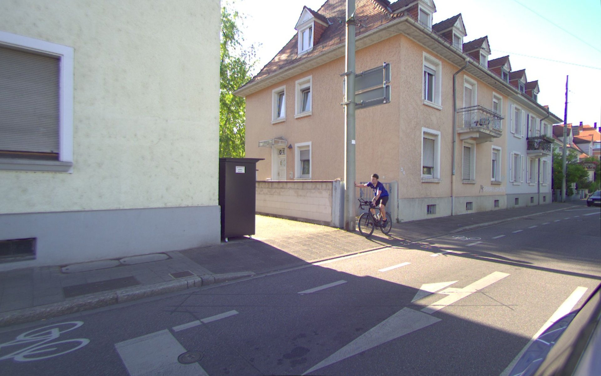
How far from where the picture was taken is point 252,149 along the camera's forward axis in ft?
66.8

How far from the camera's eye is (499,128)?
1647 centimetres

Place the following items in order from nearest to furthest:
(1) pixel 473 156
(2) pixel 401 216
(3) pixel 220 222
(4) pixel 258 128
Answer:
(3) pixel 220 222, (2) pixel 401 216, (1) pixel 473 156, (4) pixel 258 128

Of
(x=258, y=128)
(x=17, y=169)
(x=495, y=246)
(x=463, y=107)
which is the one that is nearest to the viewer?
(x=17, y=169)

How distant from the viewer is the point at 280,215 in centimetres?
1233

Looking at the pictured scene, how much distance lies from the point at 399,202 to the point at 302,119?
698 cm

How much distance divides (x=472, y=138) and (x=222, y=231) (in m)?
14.7

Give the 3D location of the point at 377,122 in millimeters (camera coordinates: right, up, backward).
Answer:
(3372, 2494, -12897)

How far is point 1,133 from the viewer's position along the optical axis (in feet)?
16.3

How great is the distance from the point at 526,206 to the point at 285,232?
65.0 ft

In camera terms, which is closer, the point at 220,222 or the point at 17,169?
the point at 17,169

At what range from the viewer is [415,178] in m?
12.8

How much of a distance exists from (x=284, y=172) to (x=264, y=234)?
1018 cm

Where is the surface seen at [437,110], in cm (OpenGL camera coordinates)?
(636, 321, -1398)

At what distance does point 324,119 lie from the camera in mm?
15254

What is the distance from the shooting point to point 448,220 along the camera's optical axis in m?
12.7

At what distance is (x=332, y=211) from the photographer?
10.1 metres

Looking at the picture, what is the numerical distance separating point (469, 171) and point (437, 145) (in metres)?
3.99

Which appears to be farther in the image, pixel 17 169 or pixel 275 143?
pixel 275 143

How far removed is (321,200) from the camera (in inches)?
415

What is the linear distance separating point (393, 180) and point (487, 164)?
9.45 m

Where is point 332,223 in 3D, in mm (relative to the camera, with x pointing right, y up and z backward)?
(1179, -1224, -10143)

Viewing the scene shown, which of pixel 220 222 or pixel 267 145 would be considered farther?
pixel 267 145
